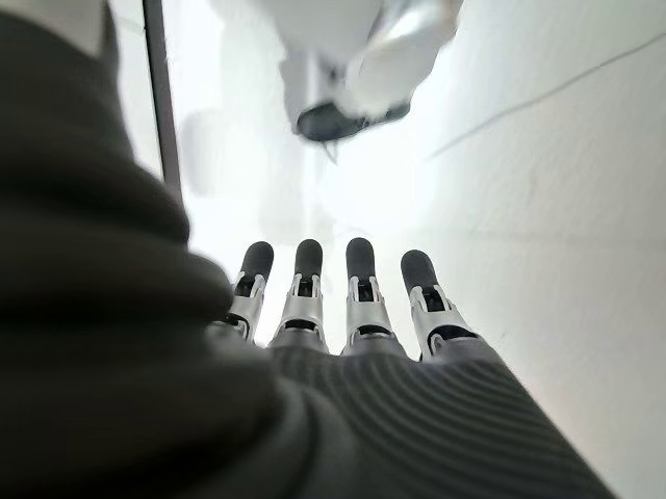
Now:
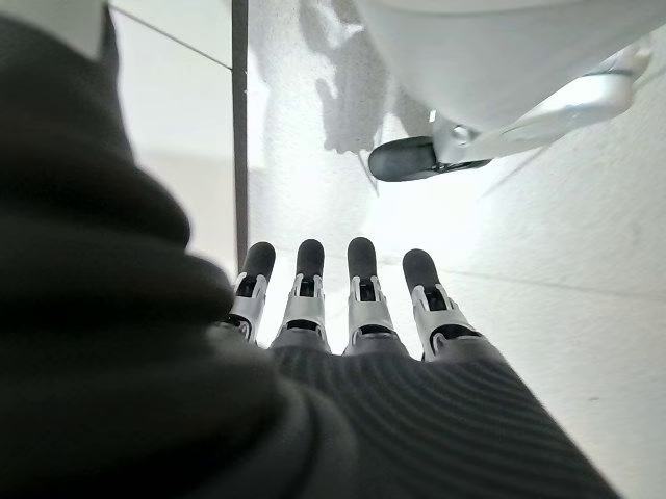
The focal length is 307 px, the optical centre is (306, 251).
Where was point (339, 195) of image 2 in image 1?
[274, 160]
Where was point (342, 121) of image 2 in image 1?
[269, 83]
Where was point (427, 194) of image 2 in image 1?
[357, 153]
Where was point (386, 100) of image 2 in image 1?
[309, 55]
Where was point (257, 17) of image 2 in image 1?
out of view
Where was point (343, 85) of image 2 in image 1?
[266, 46]
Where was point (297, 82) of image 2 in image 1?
[218, 45]
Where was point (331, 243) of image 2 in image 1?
[272, 209]
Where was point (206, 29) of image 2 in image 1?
out of view
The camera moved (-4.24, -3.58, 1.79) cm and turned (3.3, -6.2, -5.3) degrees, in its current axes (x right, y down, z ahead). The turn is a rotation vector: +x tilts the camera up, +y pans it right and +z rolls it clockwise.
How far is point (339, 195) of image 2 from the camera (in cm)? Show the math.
Match in image 1: (274, 160)
Lens distortion: small
Without the rotation = (274, 160) rotated by (-3.3, 6.2, 5.3) degrees = (315, 178)
Disparity in x = 315 − 339 = -24 px
Pixels from centre = 315 − 306 = 9 px
Depth = (focal length × move right − pixels from centre × move ahead) / disparity = (307 × (-4.24) − 9 × 1.79) / (-24) = (-1301.68 − 16.11) / (-24) = -1317.79 / (-24) = 54.9 cm
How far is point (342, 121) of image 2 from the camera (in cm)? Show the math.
Match in image 1: (269, 83)
Lens distortion: small
Without the rotation = (269, 83) rotated by (-3.3, 6.2, 5.3) degrees = (317, 105)
Disparity in x = 317 − 342 = -25 px
Pixels from centre = 317 − 306 = 11 px
Depth = (focal length × move right − pixels from centre × move ahead) / disparity = (307 × (-4.24) − 11 × 1.79) / (-25) = (-1301.68 − 19.69) / (-25) = -1321.37 / (-25) = 52.9 cm
